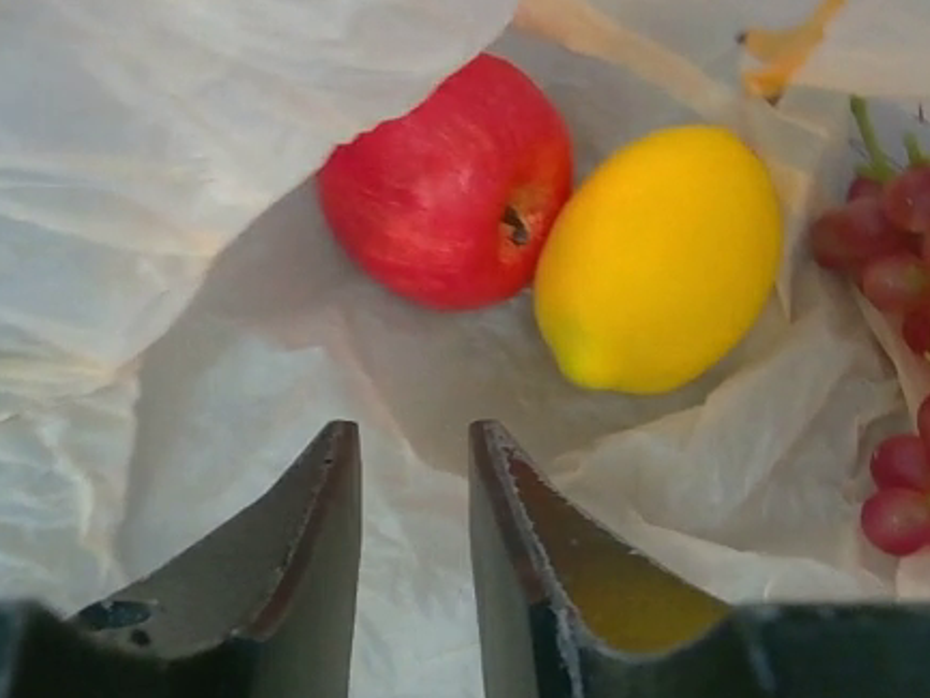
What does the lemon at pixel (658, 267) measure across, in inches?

The lemon at pixel (658, 267): about 3.0 in.

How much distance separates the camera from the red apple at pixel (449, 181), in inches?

Estimated at 10.0 in.

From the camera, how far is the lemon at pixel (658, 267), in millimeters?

Roughly 248 mm from the viewpoint.

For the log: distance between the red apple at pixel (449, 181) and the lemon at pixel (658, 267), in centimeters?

Close to 6.1 cm.

